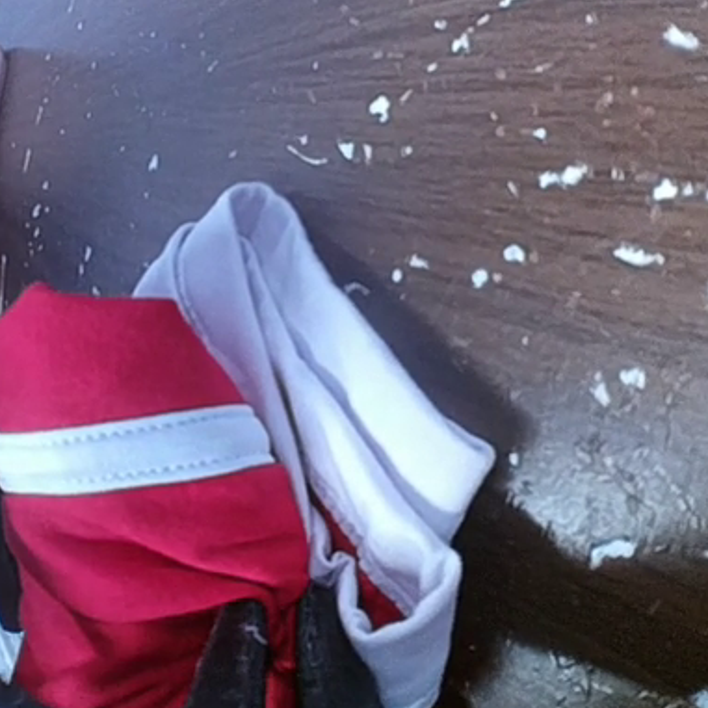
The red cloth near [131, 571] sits 1 in from the gripper's fingertips.
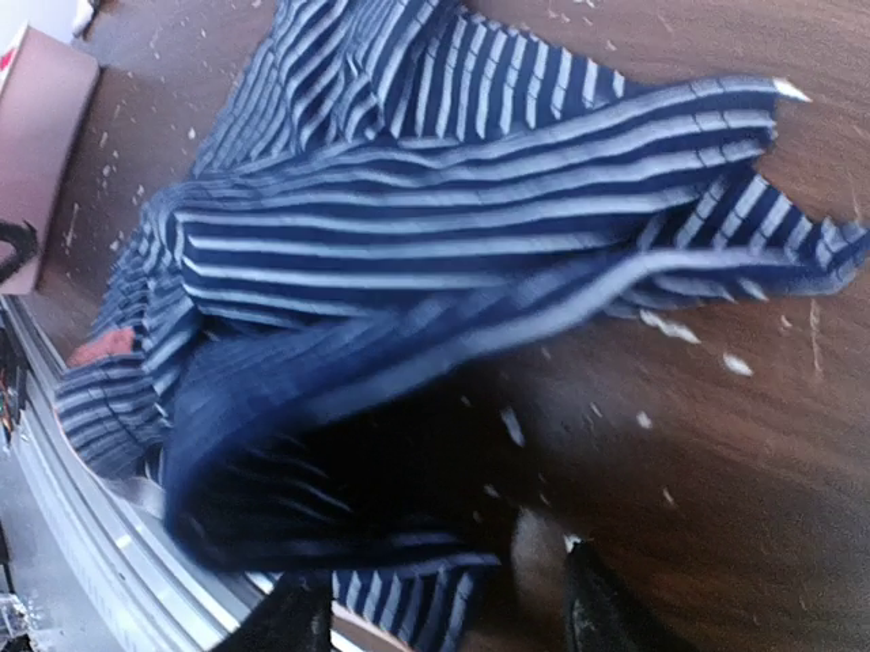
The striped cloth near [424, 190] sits 3 in from the gripper's fingertips.
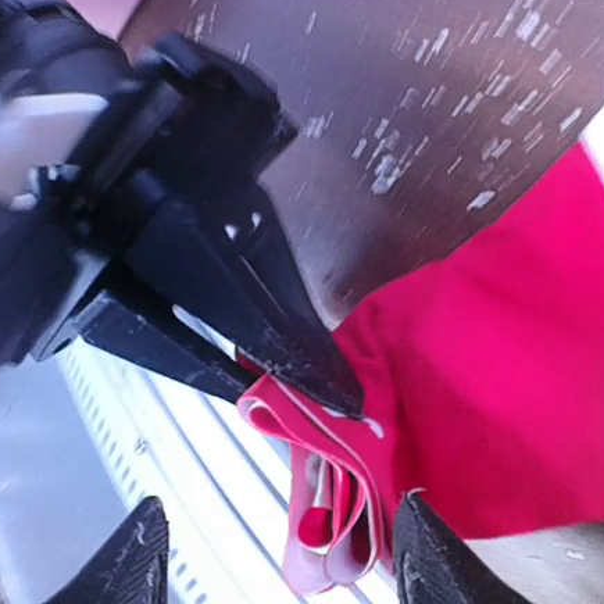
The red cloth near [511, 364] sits 3 in from the gripper's fingertips.
